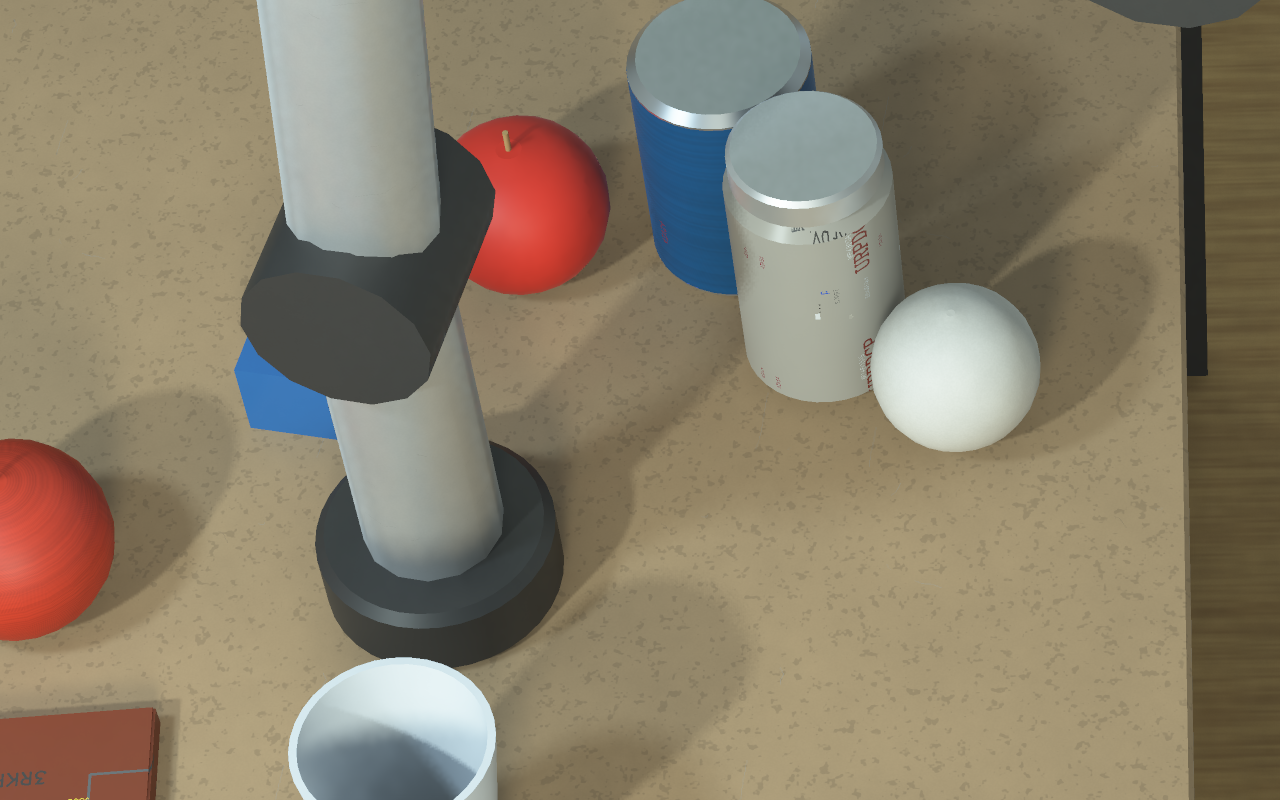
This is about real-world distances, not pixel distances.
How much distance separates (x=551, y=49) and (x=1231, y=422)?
873 millimetres

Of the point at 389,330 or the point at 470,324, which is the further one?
the point at 470,324

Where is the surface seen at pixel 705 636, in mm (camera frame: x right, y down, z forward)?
(25, 92, 1723)

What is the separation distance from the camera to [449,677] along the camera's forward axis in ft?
5.29

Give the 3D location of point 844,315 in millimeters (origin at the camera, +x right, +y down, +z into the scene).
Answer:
(80, -33, 1742)

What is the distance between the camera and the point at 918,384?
1.72m

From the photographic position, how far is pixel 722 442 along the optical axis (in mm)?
1782

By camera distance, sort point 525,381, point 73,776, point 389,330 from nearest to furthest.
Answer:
point 389,330, point 73,776, point 525,381

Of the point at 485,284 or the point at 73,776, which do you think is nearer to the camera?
the point at 73,776

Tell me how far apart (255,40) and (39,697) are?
35.2 centimetres

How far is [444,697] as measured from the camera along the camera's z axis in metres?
1.62

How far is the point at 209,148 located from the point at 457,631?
1.016 ft

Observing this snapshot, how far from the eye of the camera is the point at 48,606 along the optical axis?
171.9cm

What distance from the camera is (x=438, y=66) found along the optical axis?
1.93 meters

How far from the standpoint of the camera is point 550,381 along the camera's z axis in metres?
1.81

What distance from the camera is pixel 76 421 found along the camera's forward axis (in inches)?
71.90

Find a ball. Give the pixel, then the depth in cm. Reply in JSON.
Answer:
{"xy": [955, 367], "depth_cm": 171.7}

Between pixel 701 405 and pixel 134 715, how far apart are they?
26.2 centimetres
